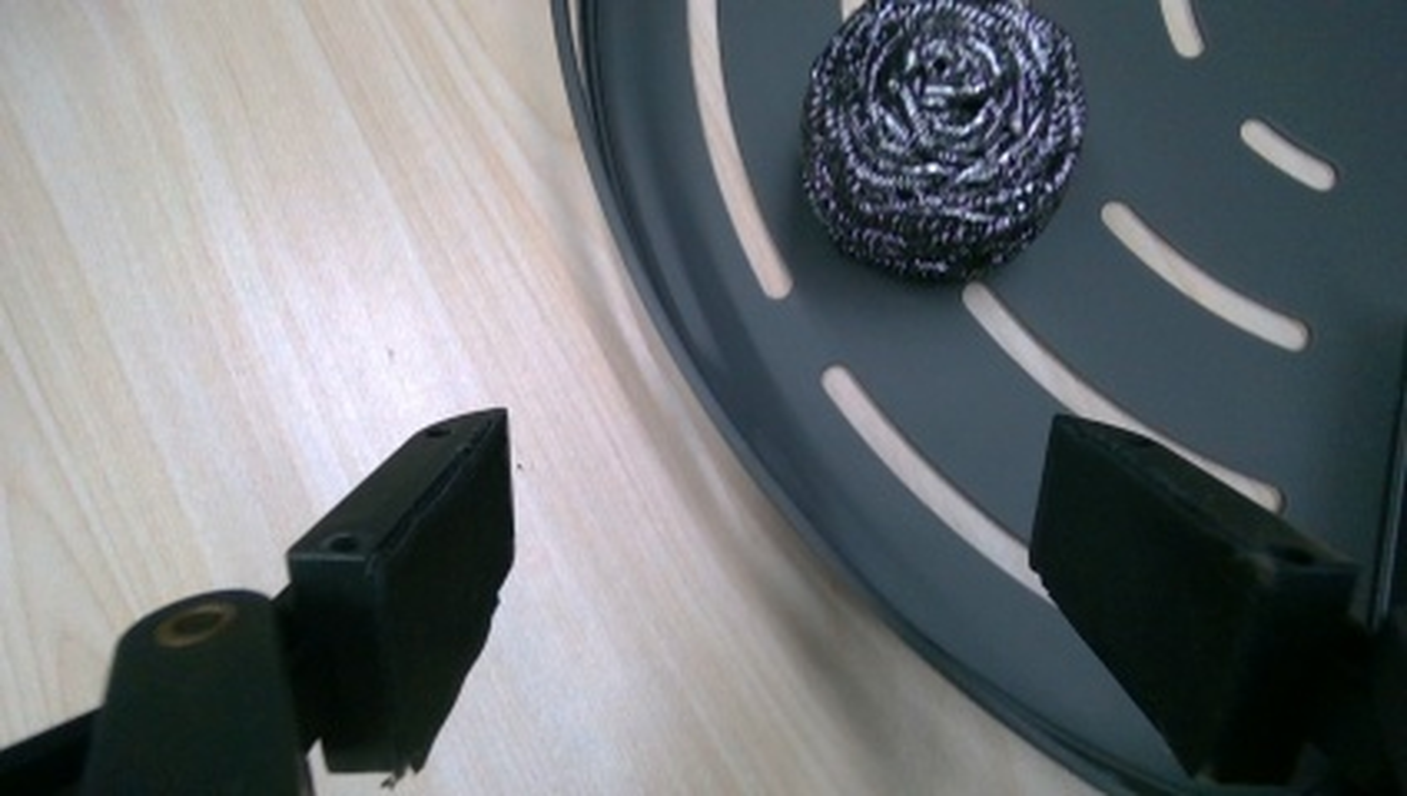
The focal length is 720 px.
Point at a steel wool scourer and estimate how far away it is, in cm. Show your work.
Location: (944, 134)
Edge pixels: (804, 140), (1080, 140)
Span in pixels = 1080 − 804 = 276 px
Actual span ≈ 5.5 cm
Distance from the camera = focal length × actual span / span in pixels = 720 × 5.5 / 276 = 14.3 cm
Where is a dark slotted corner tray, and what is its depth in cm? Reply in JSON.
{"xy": [967, 393], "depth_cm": 17.4}
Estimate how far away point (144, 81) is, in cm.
19.6
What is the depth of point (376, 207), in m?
0.19
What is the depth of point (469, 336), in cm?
18.3
